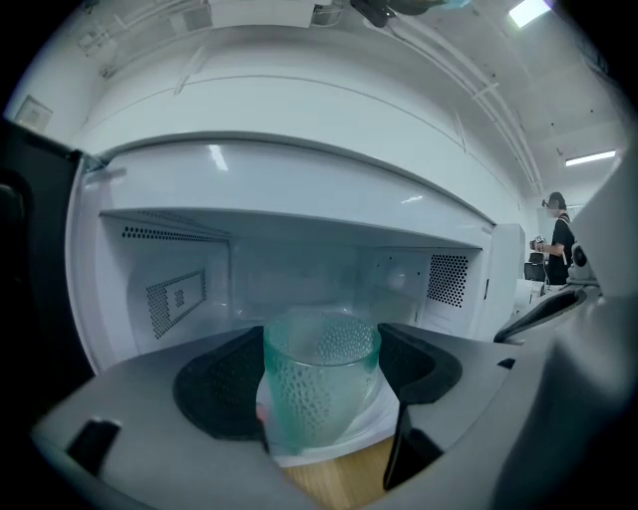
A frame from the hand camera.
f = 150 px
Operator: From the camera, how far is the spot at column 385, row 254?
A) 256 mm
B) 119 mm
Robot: A)
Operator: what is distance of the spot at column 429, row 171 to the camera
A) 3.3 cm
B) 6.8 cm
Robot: B)
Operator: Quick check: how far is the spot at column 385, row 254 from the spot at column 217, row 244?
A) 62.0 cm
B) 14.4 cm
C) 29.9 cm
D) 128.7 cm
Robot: C)
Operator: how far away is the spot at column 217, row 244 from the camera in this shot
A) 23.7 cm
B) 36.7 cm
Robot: A)
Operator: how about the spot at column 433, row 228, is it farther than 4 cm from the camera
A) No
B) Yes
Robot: B)
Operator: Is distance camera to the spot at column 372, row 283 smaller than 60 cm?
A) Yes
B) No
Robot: A)
